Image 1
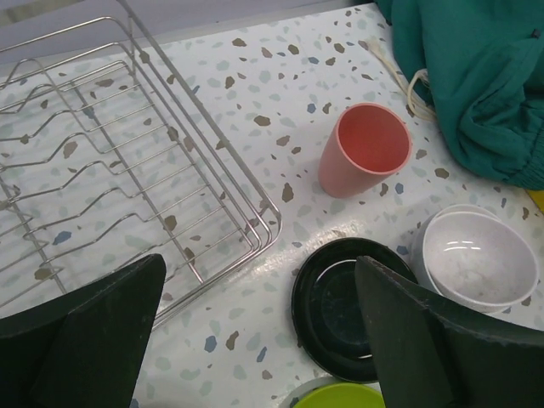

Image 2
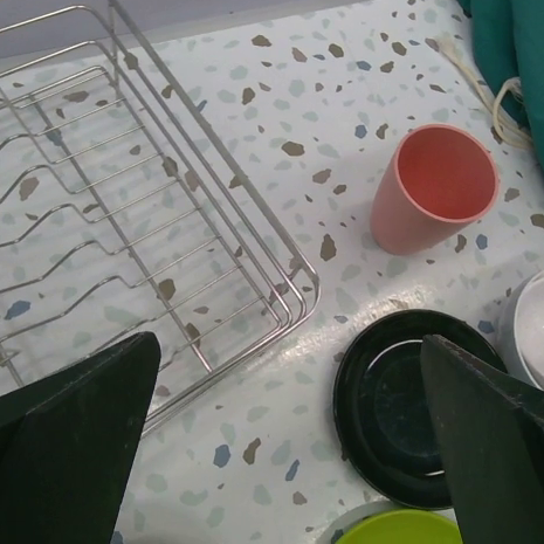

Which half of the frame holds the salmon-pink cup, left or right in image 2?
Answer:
right
